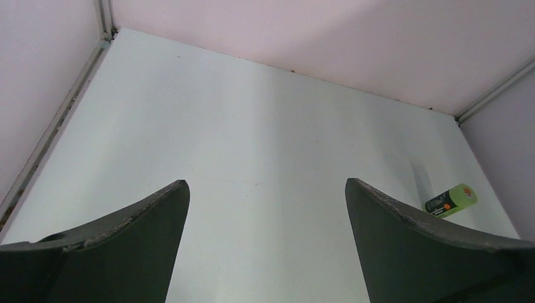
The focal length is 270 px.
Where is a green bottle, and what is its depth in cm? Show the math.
Pixel: (451, 201)
Endpoints: (445, 191), (456, 213)
Apparent size = sqrt((456 - 445)^2 + (213 - 191)^2) = 25 px
True size ≈ 5.3 cm
Distance = focal length * true size / apparent size = 270 * 5.3 / 25 = 57.2 cm
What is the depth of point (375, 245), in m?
0.11
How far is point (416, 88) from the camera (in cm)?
89.9
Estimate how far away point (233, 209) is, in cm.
50.9
